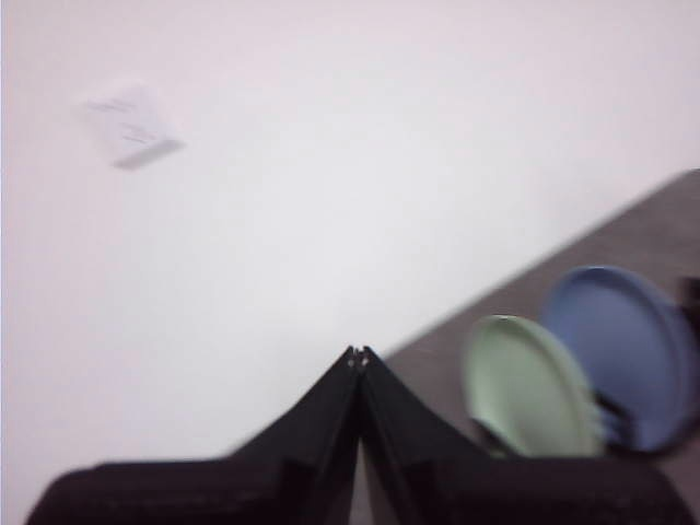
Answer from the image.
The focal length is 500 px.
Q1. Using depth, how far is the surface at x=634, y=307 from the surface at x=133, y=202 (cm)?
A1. roughly 63.2cm

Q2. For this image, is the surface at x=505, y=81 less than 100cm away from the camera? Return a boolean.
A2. true

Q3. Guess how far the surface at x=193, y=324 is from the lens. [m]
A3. Close to 0.749m.

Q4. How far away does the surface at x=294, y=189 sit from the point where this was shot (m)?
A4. Approximately 0.761m.

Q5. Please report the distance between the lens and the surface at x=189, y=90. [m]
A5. Its depth is about 0.682m.

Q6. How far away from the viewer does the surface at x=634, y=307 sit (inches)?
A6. Maybe 20.3in.

